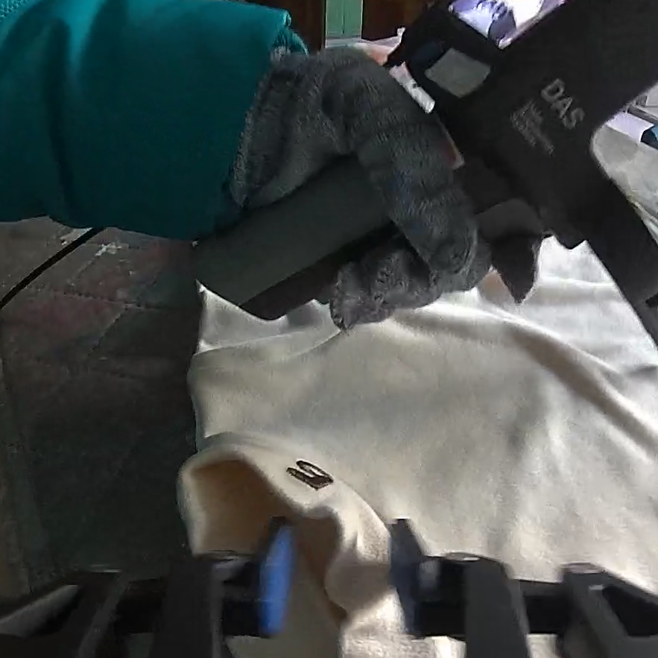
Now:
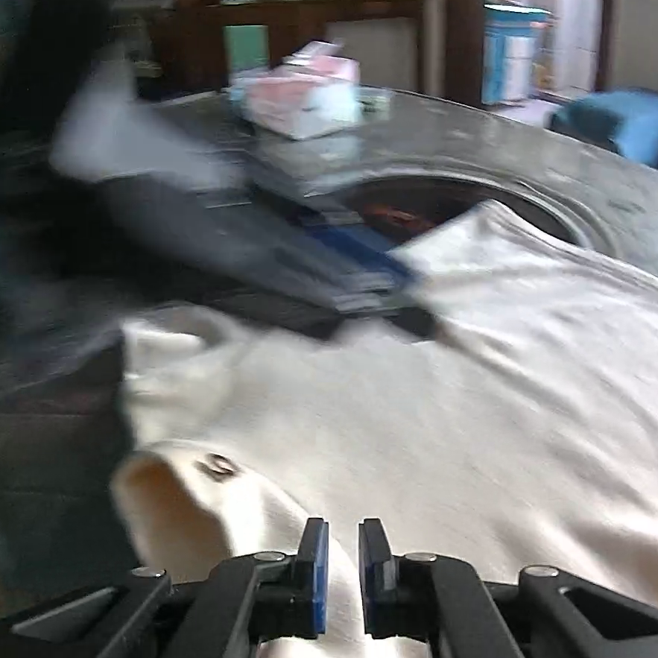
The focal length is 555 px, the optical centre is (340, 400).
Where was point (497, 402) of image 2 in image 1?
[604, 442]
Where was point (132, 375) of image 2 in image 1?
[207, 348]
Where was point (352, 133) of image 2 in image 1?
hidden
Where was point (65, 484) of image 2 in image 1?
[114, 459]
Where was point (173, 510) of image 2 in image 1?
[242, 512]
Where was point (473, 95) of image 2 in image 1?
hidden
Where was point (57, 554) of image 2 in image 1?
[95, 541]
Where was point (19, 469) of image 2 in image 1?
[63, 432]
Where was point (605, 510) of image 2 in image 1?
out of view
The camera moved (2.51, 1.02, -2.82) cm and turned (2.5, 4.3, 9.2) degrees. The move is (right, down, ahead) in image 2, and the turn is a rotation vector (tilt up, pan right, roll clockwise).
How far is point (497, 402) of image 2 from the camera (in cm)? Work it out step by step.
Match in image 1: (604, 442)
Lens distortion: too large to triangulate
Depth by eye ≈ 25.6 cm
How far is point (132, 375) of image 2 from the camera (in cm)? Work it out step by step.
Match in image 1: (207, 348)
Lens distortion: too large to triangulate
Depth by eye ≈ 27.6 cm
